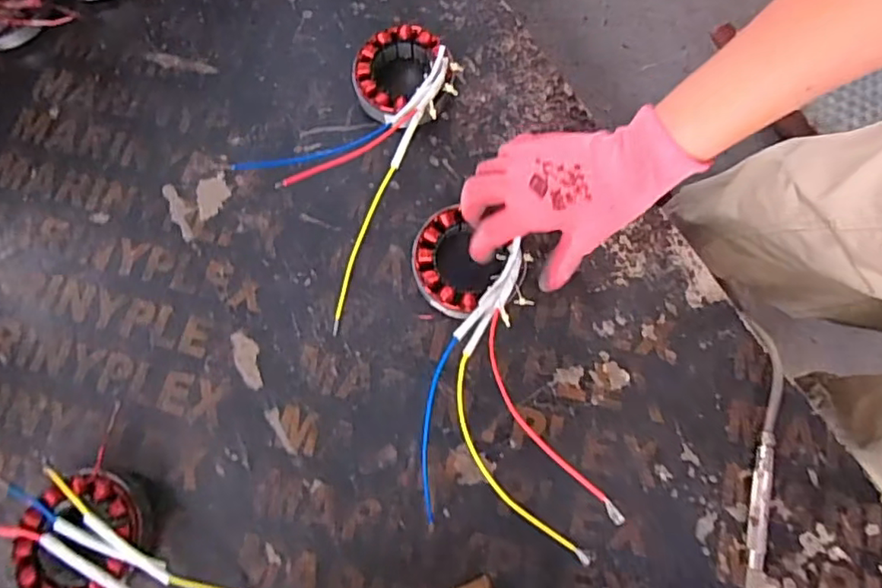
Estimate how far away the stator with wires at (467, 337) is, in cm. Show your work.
Edges: (448, 207), (584, 566)
Physical size: about 28.4 cm
Size in the image = sqrt((584 - 448)^2 + (566 - 207)^2) = 384 px
Focal length: about 590 px
Distance from the camera = focal length * physical size / size in the image = 590 * 28.4 / 384 = 43.6 cm
